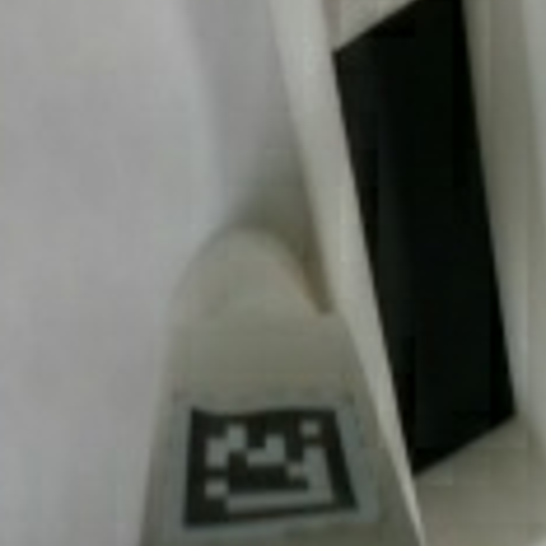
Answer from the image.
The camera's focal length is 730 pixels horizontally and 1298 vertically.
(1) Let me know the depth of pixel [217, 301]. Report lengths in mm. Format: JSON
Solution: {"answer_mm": 141}
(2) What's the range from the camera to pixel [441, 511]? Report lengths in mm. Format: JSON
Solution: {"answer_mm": 159}
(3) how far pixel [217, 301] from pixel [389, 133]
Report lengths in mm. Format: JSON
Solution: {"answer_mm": 43}
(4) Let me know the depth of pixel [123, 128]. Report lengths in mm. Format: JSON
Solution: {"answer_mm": 148}
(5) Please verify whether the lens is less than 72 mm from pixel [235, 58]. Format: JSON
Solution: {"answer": false}
